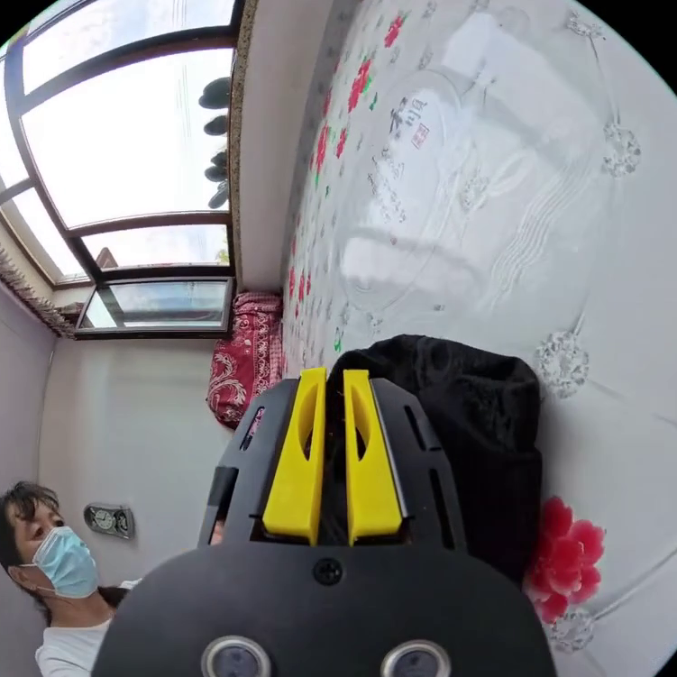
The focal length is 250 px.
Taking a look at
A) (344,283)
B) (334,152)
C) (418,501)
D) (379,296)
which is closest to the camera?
(418,501)

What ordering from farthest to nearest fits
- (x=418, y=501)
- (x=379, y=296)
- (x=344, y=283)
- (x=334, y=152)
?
(x=334, y=152) > (x=344, y=283) > (x=379, y=296) > (x=418, y=501)

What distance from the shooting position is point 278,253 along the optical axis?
1.512 m

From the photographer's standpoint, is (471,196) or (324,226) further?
(324,226)

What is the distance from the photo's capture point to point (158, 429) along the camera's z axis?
160.0cm

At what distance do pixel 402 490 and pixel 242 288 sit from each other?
1.842m

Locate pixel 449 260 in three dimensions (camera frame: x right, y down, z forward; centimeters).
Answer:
(8.1, -5.8, 17.6)

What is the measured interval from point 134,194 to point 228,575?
6.097ft

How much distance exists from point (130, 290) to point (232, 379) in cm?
116.4

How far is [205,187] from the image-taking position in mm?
1243

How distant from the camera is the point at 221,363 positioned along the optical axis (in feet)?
5.236

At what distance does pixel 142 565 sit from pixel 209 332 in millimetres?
1946

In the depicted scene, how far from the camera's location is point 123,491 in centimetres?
128.5

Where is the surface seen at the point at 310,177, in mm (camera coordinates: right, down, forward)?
(-94, -609, 864)

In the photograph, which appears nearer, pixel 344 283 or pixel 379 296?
pixel 379 296

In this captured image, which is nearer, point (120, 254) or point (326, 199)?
point (326, 199)

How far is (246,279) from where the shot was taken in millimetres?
1660

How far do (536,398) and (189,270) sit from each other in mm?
2147

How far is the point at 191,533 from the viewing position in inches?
51.40

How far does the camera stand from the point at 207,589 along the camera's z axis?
3.1 cm

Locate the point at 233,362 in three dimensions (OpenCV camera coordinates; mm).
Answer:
(-692, 148, 1591)

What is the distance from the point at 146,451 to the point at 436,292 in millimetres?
2221

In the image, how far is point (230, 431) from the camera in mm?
1753
